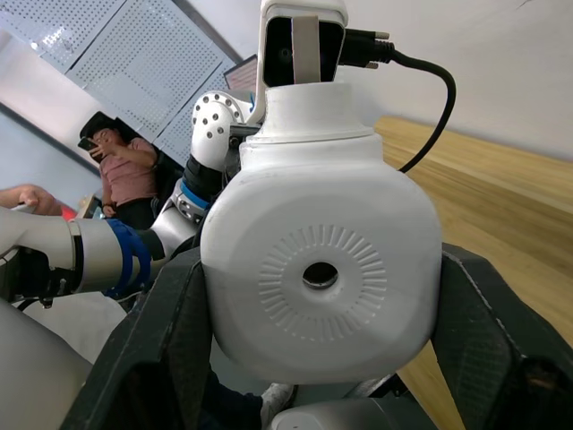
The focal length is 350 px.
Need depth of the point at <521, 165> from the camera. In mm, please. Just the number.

465

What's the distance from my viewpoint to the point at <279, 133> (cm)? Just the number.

8.3

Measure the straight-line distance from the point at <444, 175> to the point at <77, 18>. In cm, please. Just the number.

133.1

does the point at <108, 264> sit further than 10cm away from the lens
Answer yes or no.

yes

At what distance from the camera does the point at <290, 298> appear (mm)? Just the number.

82

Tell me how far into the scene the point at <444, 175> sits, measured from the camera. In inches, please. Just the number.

21.5

